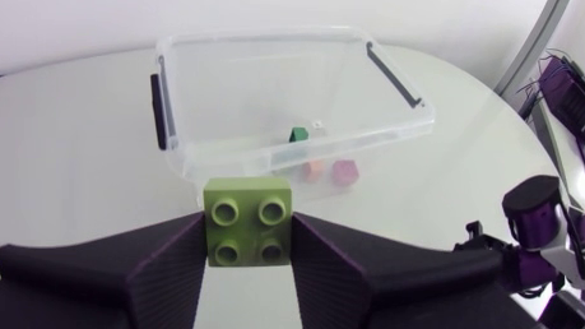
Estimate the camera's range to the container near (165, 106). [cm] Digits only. 23.1
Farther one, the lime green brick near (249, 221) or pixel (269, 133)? pixel (269, 133)
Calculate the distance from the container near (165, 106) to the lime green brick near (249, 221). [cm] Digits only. 17.7
